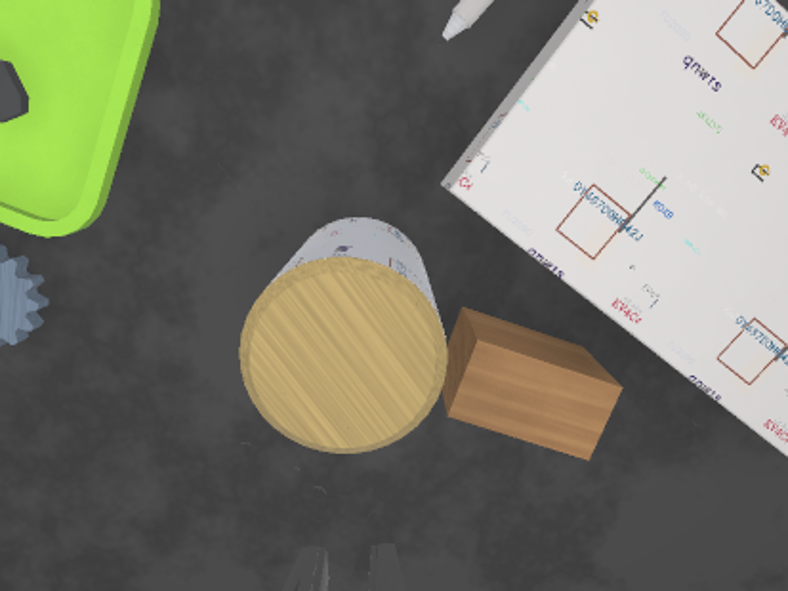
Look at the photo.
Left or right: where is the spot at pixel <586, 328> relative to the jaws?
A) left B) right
B)
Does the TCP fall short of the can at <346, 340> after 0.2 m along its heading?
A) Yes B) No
B)
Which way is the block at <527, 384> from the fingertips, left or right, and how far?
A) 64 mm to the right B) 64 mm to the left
A)
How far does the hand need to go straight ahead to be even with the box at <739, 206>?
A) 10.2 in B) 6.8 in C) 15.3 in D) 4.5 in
B)
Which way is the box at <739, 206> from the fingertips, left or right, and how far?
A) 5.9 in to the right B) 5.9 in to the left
A)
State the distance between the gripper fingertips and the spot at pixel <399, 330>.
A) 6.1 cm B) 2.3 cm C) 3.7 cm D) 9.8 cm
D)
